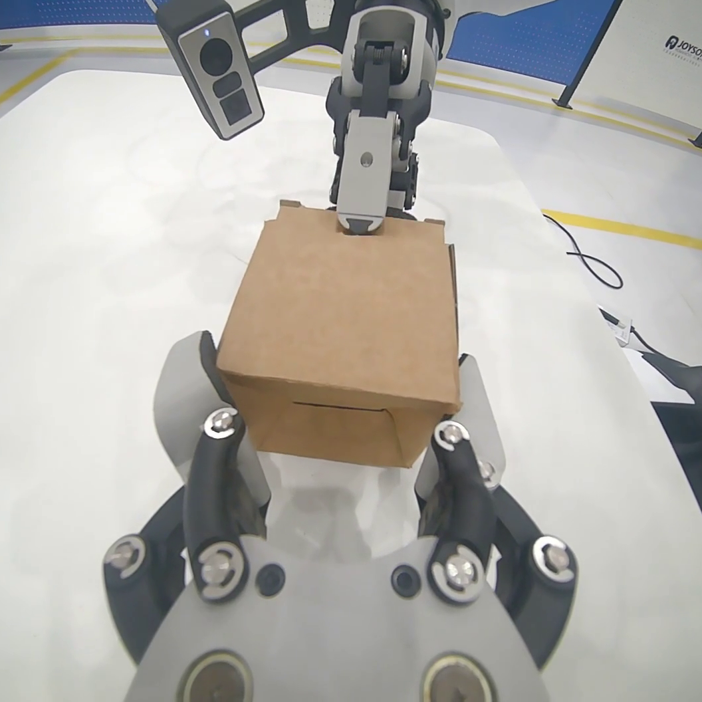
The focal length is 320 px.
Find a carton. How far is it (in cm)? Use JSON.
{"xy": [348, 320], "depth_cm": 10.8}
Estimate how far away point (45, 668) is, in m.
0.104
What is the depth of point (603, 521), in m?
0.169
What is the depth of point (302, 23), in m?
0.182
